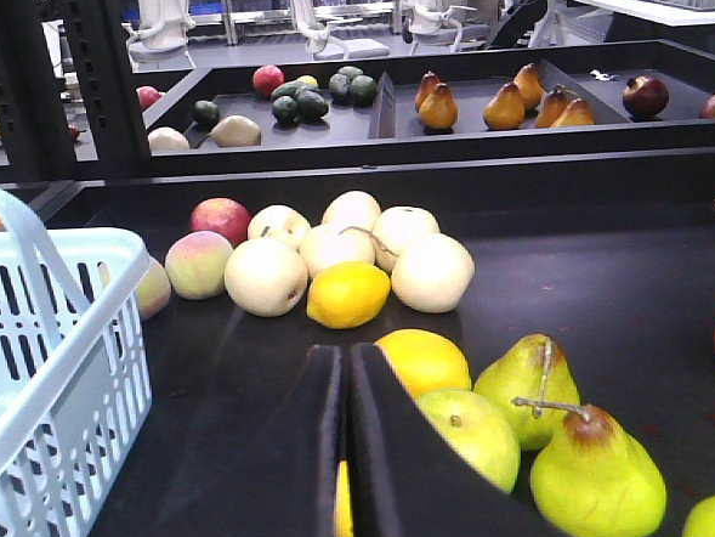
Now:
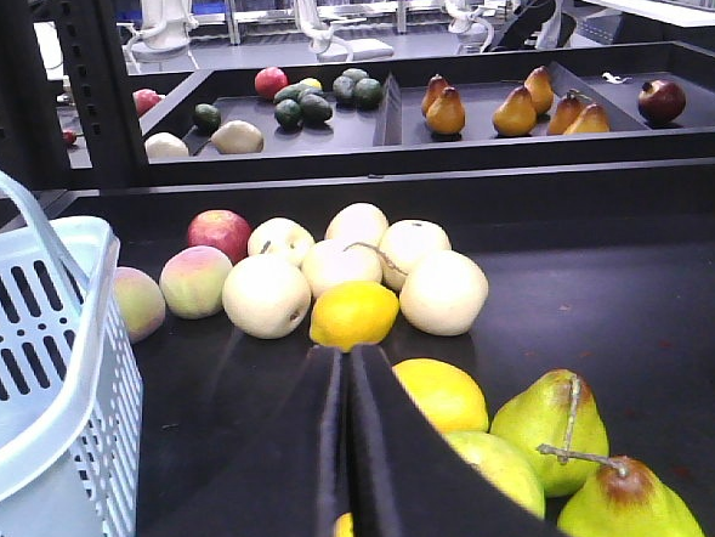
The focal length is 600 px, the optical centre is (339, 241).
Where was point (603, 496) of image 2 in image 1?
[570, 439]
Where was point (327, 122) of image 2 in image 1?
[323, 117]
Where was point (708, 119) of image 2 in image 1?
[689, 113]
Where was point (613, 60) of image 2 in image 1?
[601, 57]
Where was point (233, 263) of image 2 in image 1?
[234, 246]
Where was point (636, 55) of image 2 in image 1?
[624, 53]
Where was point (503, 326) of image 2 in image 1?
[488, 304]
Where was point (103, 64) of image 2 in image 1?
[109, 61]
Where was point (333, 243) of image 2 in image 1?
[328, 228]
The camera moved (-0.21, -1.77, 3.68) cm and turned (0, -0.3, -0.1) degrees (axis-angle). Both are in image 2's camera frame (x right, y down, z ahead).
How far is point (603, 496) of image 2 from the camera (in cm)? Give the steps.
Match in image 1: (570, 439)
Lens distortion: small
Corrected for the turn = (570, 439) rotated by (0, 0.3, 0.1) degrees = (573, 440)
Shift in y = 440 − 496 = -56 px
Pixels from centre = 440 − 241 = 199 px
Depth = (focal length × move down − pixels from centre × move ahead) / shift = (600 × (-1.77) − 199 × 3.68) / (-56) = (-1062 − 732.32) / (-56) = -1794.32 / (-56) = 32.0 cm
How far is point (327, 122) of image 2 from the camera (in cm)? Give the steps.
Match in image 1: (323, 117)
Lens distortion: small
Corrected for the turn = (323, 117) rotated by (0, 0.3, 0.1) degrees = (326, 117)
Shift in y = 117 − 122 = -5 px, too small to triangulate
Depth ≈ 130.4 cm
